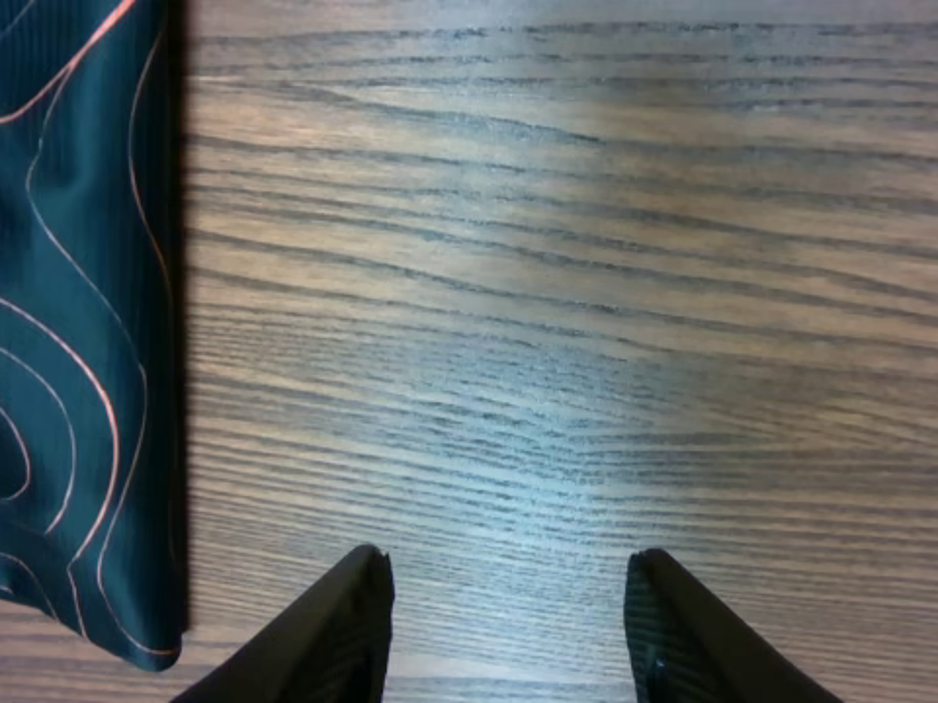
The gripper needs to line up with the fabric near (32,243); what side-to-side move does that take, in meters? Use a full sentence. The lateral move that lines the hand up with the fabric near (32,243) is 0.110 meters left.
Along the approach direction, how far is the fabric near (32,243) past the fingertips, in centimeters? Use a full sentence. Only counting the approach direction, the fabric near (32,243) is forward of the fingertip plane by 7.0 centimeters.
